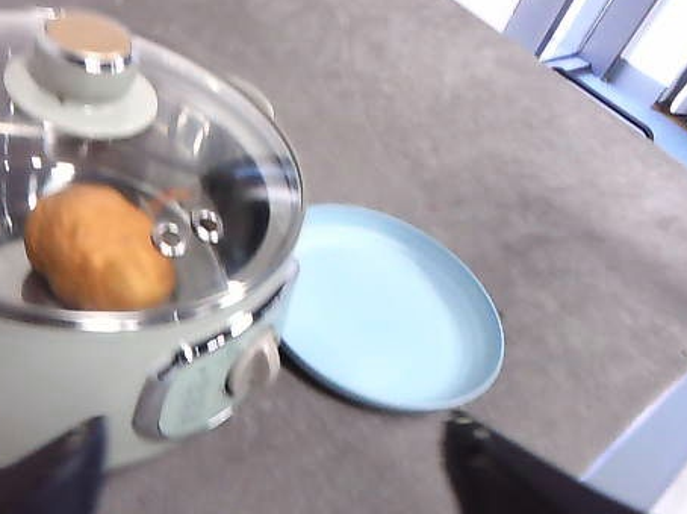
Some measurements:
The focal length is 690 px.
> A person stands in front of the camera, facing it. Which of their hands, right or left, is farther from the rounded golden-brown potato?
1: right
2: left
2
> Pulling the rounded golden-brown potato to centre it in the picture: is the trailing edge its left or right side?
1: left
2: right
1
